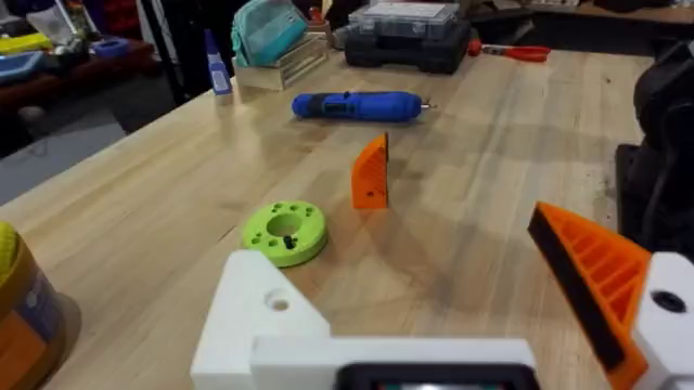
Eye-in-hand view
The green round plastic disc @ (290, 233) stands 1 in high.
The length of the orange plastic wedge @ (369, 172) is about 3 in.
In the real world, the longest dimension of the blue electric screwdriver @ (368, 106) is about 9 in.
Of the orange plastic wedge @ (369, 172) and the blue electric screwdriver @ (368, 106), the orange plastic wedge is taller.
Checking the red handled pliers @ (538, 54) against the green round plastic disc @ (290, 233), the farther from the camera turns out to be the red handled pliers.
